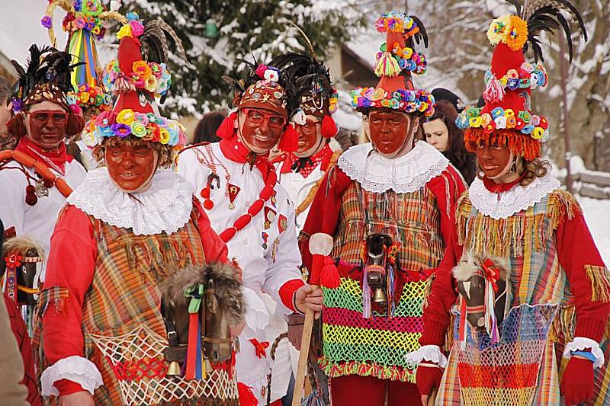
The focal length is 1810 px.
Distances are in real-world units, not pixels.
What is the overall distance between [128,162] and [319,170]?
6.19m

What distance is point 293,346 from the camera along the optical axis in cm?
1201

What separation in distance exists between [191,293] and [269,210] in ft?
10.9

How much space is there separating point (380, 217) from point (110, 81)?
298cm

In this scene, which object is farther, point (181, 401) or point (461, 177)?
point (461, 177)

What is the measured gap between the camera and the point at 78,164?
12297mm

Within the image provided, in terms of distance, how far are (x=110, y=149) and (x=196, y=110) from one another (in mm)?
23352

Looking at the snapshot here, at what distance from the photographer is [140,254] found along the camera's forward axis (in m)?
8.25

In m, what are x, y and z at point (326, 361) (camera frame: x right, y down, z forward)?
(0.14, 1.00, 11.35)

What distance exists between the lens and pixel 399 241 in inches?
434

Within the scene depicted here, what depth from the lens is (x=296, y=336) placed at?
1159 cm

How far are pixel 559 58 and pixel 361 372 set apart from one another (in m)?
38.6

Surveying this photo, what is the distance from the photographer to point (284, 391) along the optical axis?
1194cm

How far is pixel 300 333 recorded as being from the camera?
11.6 meters

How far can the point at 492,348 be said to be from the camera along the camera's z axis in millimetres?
9062

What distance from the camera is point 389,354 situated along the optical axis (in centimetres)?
1091

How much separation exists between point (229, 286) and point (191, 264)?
0.48m

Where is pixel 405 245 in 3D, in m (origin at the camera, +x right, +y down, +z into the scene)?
(0.61, 0.26, 11.02)

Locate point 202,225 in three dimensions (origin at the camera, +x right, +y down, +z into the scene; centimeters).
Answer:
(-50, 11, 880)

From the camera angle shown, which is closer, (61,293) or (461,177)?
(61,293)

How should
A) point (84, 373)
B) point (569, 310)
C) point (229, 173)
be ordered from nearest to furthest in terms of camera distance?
point (84, 373) → point (569, 310) → point (229, 173)

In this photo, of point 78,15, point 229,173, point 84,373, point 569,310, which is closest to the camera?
point 84,373

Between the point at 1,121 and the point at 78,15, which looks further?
the point at 78,15
